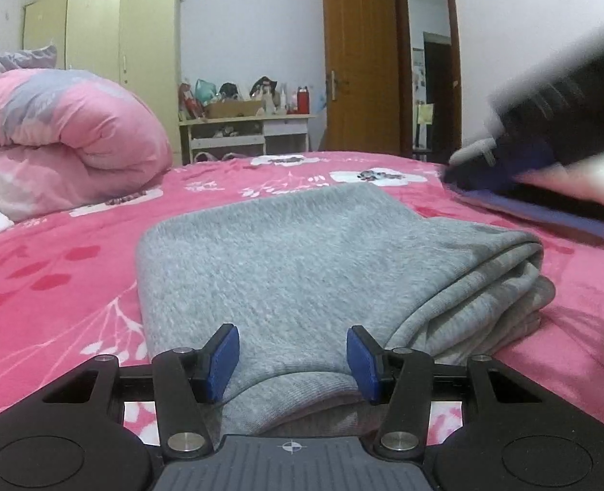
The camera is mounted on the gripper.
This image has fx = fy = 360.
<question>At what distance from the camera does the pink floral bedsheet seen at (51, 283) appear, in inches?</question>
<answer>11.9 inches</answer>
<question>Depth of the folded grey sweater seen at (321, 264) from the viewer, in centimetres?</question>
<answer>22.5 centimetres</answer>
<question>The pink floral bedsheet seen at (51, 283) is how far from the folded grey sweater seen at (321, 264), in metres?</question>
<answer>0.277 metres</answer>
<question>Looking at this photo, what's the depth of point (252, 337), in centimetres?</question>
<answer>15.9 centimetres</answer>
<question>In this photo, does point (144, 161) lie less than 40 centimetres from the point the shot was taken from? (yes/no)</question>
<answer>No</answer>
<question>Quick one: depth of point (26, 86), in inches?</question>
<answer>21.3 inches</answer>
